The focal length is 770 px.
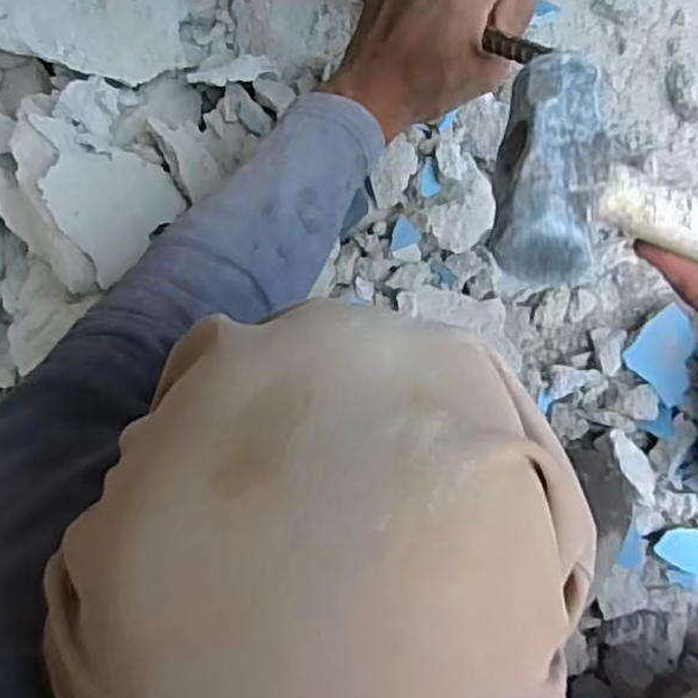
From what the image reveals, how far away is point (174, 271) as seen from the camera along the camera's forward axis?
38.6 centimetres

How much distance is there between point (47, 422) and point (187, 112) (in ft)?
1.181

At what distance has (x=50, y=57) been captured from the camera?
22.38 inches

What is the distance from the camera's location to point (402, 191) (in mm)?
607

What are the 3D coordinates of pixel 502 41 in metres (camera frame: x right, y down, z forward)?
(0.083, -0.168, 0.410)

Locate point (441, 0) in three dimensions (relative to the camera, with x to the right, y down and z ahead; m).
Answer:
(0.053, -0.198, 0.422)

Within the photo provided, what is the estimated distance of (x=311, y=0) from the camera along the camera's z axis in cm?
60.0

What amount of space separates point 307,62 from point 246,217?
0.897 feet

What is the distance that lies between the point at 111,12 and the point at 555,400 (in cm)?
47.5

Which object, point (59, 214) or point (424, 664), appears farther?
point (59, 214)

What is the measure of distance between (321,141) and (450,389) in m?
0.277

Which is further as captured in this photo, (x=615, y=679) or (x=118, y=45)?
(x=615, y=679)

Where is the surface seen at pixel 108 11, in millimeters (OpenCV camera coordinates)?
(-186, -261, 568)

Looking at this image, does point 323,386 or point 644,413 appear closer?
point 323,386

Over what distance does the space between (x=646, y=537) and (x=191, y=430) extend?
1.891 feet

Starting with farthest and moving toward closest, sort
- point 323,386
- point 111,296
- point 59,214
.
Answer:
point 59,214 → point 111,296 → point 323,386

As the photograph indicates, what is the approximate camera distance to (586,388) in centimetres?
65.6

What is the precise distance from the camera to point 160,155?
0.592 m

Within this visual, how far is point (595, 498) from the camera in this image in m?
0.606

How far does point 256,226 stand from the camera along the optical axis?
40.8 centimetres

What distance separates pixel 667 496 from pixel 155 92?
53.4 centimetres

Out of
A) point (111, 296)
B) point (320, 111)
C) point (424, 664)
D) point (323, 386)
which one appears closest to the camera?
point (424, 664)

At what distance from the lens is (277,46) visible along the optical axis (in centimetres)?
61.8
